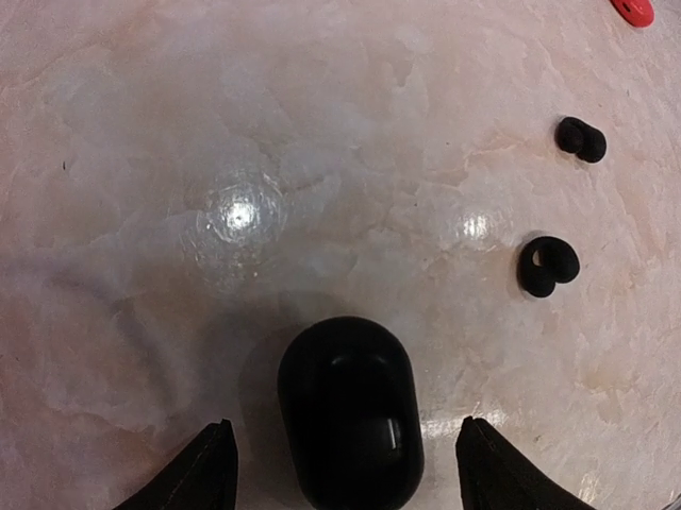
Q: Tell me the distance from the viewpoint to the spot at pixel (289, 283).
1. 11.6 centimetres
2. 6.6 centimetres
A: 1. 11.6 centimetres
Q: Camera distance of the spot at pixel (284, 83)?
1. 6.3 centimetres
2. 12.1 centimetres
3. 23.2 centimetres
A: 2. 12.1 centimetres
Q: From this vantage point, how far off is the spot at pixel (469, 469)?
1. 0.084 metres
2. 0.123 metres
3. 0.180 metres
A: 1. 0.084 metres
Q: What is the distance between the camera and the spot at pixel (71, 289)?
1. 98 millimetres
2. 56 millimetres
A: 1. 98 millimetres
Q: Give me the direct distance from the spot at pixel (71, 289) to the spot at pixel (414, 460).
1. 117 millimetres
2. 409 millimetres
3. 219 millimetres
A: 1. 117 millimetres
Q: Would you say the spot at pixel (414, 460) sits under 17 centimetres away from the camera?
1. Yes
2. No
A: 1. Yes
